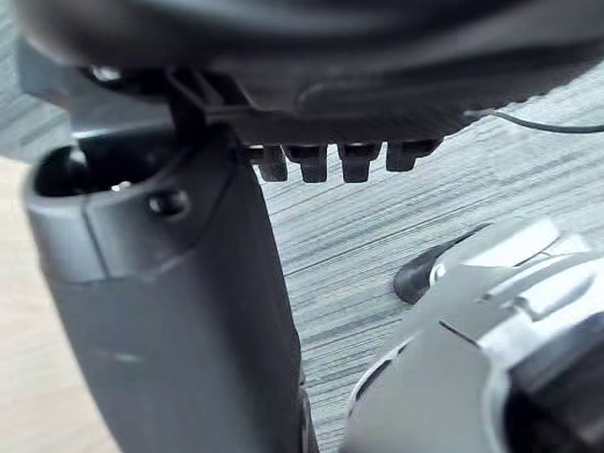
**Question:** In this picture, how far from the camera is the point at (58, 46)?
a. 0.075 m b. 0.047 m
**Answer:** b

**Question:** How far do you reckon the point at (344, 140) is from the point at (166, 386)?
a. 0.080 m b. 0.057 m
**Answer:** b

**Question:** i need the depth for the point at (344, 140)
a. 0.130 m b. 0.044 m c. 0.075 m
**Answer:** c

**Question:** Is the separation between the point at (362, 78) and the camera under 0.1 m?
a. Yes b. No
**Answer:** a

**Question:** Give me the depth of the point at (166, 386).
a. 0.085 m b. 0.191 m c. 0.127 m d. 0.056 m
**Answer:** d

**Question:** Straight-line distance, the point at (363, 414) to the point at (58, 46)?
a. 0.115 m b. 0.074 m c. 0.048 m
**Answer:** a

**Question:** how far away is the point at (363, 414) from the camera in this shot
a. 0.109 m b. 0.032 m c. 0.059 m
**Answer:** a

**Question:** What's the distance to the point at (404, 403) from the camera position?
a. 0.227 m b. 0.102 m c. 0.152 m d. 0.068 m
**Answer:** b

